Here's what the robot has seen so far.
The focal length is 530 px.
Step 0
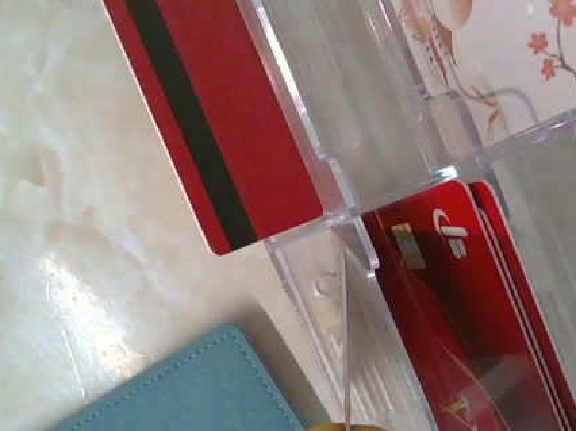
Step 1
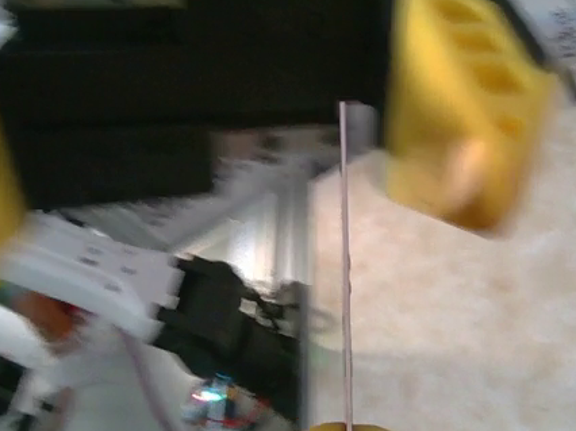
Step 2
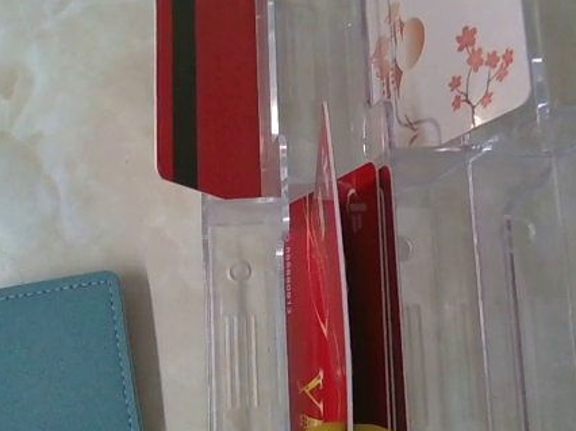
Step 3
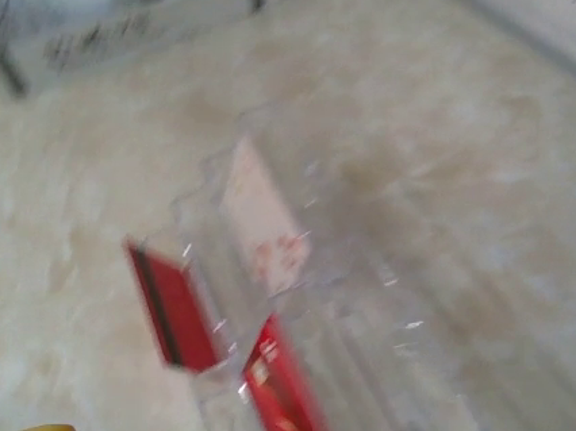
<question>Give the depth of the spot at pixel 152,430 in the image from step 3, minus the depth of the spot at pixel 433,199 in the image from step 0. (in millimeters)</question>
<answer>189 millimetres</answer>
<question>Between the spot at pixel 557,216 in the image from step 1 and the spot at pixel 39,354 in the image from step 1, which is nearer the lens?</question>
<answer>the spot at pixel 557,216 in the image from step 1</answer>
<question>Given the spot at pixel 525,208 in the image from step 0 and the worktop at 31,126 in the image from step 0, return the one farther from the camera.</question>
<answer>the worktop at 31,126 in the image from step 0</answer>
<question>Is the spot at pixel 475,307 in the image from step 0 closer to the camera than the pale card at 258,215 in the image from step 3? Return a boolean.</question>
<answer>true</answer>
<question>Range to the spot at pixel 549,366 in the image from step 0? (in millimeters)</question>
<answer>86 millimetres</answer>
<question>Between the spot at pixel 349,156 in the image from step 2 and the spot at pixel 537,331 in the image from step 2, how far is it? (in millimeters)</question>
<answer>92 millimetres</answer>
